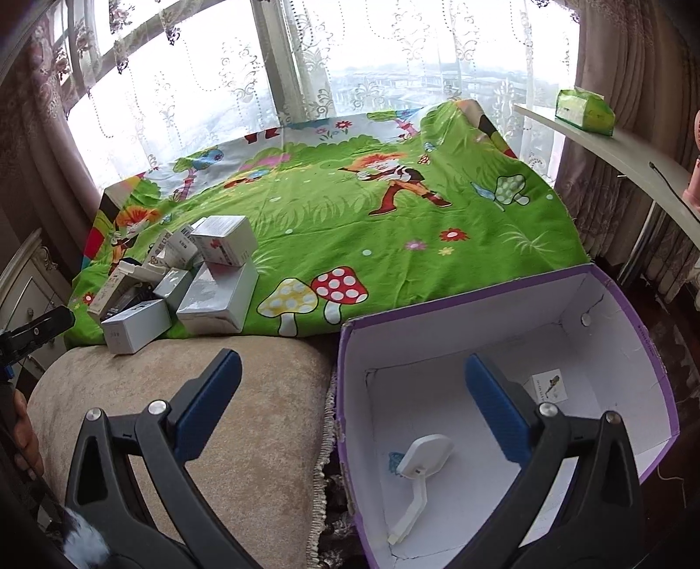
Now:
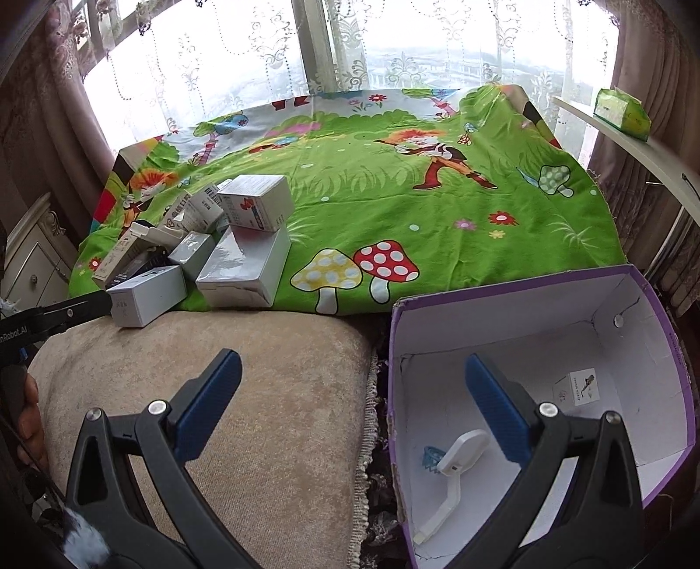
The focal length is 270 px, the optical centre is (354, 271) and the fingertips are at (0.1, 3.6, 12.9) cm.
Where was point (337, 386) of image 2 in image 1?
[293, 396]
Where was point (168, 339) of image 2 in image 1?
[155, 362]
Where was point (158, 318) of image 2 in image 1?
[147, 345]
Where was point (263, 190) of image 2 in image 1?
[227, 231]
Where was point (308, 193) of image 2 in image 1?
[275, 226]
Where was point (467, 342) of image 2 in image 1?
[429, 354]
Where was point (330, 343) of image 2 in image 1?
[288, 361]
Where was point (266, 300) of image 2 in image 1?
[235, 327]
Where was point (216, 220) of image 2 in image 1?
[192, 257]
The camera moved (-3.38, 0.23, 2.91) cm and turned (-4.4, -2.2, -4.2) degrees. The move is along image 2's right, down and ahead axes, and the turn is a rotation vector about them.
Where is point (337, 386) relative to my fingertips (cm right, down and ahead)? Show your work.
Match in image 1: (293, 396)
Lens distortion: too large to triangulate
Estimated depth ≈ 15.8 cm
Right of the camera ≈ -1.0 cm
Down from the camera ≈ 7.2 cm
Offset = (right, down, depth) − fingertips = (-1.0, 7.2, 15.8) − (0.1, 3.6, 12.9) = (-1.1, 3.6, 2.9) cm
Would the fingertips close on that exact spot? no
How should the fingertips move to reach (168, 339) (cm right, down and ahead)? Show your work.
Match in image 1: (155, 362)
Lens distortion: too large to triangulate
Estimated depth ≈ 15.5 cm
Right of the camera ≈ -13.3 cm
Down from the camera ≈ 4.9 cm
Offset = (right, down, depth) − fingertips = (-13.3, 4.9, 15.5) − (0.1, 3.6, 12.9) = (-13.4, 1.3, 2.6) cm
Would the fingertips close on that exact spot? no
